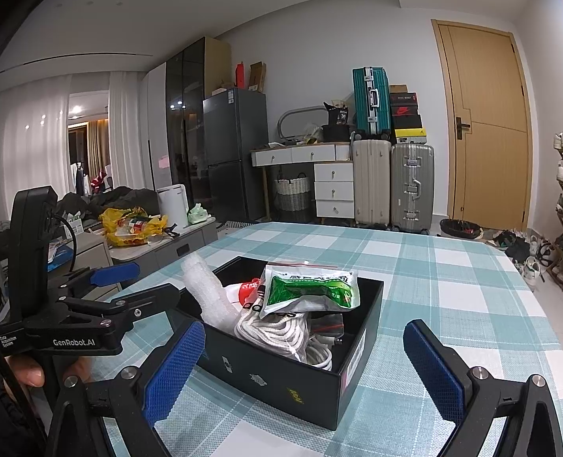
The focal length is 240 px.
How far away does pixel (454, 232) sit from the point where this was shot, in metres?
0.961 m, roughly.

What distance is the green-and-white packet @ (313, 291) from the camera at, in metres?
The depth is 0.171 m.

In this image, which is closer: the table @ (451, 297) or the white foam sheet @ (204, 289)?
The white foam sheet, I think.

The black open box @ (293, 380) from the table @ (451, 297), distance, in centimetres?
It's about 27.0 cm.

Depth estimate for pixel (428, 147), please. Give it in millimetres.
It's 1493 mm away.

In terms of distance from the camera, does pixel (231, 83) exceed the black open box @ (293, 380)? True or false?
true

